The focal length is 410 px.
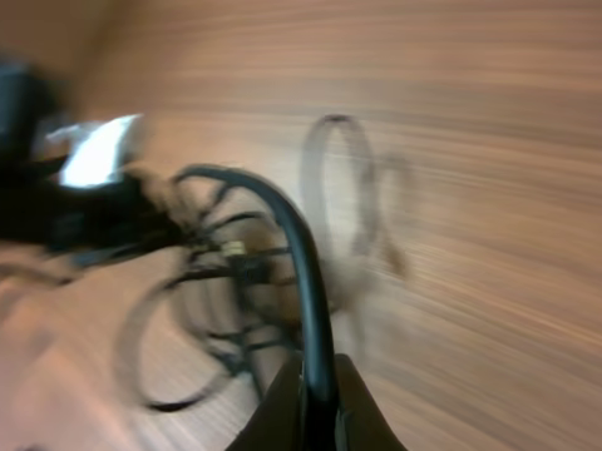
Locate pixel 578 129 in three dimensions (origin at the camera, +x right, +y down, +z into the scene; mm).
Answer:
(225, -78, 315)

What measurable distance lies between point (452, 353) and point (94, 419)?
407 millimetres

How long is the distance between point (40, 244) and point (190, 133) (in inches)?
11.50

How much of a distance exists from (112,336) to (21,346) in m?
0.19

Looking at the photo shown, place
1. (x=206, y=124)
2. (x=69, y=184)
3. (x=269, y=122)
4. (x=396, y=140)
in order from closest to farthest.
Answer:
1. (x=69, y=184)
2. (x=396, y=140)
3. (x=269, y=122)
4. (x=206, y=124)

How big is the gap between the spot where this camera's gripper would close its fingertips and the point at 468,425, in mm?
252

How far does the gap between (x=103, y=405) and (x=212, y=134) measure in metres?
0.35

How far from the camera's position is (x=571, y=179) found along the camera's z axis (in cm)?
30.6

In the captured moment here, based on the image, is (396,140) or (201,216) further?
(201,216)

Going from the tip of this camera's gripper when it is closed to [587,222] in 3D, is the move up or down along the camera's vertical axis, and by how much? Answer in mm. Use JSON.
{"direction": "up", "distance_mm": 37}

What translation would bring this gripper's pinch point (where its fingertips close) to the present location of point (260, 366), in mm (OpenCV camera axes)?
(-43, 99, 294)

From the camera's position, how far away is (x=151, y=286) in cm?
49.7

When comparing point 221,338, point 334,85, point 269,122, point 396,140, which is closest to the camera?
point 396,140

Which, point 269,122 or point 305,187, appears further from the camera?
point 269,122

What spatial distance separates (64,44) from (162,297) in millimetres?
595

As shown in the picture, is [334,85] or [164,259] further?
[164,259]

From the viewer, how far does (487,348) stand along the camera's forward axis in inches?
11.75

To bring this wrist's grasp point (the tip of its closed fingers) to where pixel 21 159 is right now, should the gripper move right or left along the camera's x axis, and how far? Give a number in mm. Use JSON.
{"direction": "left", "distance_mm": 192}

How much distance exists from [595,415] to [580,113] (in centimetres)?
22.9

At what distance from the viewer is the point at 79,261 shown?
0.35 meters

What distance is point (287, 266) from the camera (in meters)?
0.41

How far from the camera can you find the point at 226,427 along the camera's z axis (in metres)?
0.39

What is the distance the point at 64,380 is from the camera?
0.52 m

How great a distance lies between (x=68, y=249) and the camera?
321mm

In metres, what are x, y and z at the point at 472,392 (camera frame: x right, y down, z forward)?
(0.127, 0.124, 0.294)

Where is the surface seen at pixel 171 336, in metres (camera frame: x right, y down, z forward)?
(-0.142, 0.122, 0.456)

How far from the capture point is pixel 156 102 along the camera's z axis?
24.41 inches
